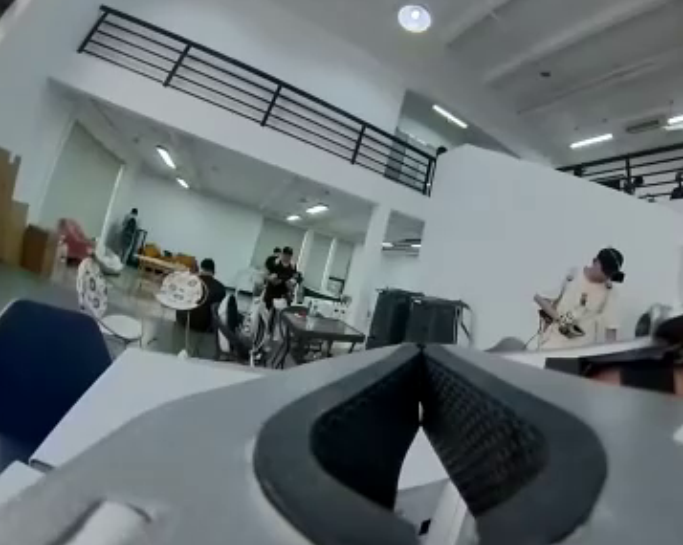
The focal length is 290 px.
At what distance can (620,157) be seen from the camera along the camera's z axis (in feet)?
9.10

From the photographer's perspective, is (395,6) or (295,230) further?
(295,230)

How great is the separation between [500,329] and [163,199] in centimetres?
634.3

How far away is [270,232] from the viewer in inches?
250.34

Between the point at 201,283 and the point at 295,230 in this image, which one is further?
the point at 295,230

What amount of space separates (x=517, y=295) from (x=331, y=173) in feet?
9.86

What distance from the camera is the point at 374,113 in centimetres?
430.2

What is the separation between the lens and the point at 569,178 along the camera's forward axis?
230.3 cm

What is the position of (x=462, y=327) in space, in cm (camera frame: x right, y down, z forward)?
(140.1, 71.2, 329.6)

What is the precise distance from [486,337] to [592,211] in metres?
1.82

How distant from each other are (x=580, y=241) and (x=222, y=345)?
3.20 metres

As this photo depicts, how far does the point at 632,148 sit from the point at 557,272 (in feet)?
18.52

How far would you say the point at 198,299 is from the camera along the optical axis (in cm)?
292.4

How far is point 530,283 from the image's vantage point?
261.6cm

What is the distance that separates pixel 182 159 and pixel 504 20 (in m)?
5.93

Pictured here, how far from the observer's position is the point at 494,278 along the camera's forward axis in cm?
304.9

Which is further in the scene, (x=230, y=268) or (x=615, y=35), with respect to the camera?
(x=230, y=268)

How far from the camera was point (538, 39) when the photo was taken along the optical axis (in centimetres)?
314.5

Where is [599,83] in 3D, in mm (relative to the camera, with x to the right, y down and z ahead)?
(4774, -3510, 3236)

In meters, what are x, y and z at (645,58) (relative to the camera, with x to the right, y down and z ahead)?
(5.109, -3.589, 2.257)

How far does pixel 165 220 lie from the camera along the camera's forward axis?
18.847ft
